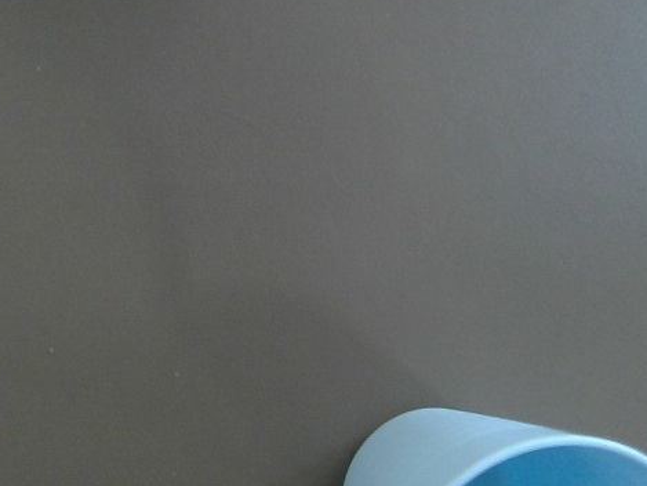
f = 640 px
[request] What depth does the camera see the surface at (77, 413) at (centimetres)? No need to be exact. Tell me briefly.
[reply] Roughly 19 cm from the viewpoint.
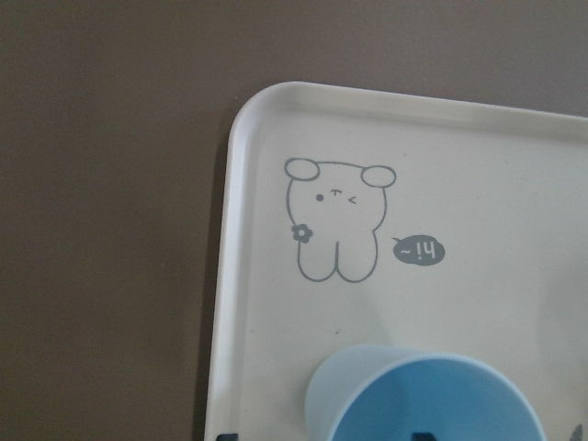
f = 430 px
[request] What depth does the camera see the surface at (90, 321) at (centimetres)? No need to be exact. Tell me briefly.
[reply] Roughly 20 cm from the viewpoint.
